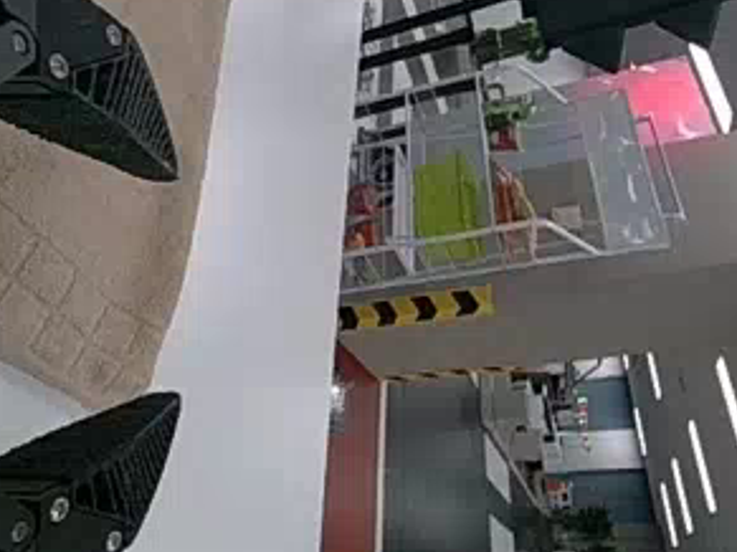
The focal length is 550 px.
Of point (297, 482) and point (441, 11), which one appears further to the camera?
point (441, 11)

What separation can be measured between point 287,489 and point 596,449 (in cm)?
1385.5

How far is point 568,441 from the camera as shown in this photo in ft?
42.282

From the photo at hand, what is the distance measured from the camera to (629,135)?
2002 mm

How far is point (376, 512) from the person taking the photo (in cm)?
301.8

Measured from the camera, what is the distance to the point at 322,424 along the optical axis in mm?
634

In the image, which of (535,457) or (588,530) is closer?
(535,457)

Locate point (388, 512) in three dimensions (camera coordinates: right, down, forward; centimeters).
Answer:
(11.9, 138.4, 318.0)

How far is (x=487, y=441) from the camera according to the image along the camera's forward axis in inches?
268.29

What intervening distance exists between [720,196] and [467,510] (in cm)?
391.6

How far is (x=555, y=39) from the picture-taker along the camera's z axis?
2.173 metres

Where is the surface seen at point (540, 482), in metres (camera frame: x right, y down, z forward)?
(3.714, 4.457, 11.662)

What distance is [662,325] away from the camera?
2.498 meters

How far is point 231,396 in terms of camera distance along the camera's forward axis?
485mm

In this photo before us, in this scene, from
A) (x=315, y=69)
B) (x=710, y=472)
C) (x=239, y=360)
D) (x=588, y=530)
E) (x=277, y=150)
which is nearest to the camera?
(x=239, y=360)

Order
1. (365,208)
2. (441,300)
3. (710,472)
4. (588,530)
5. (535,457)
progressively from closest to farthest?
(365,208), (441,300), (710,472), (535,457), (588,530)

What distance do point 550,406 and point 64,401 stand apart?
425.33 inches

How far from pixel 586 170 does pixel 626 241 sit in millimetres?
834

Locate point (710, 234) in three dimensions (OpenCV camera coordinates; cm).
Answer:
(137.0, -16.7, 215.6)

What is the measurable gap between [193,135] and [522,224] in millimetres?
1378

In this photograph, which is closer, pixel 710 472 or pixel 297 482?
pixel 297 482

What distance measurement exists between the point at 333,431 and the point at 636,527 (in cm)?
1232.0

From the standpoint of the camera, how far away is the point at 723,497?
666.5 cm
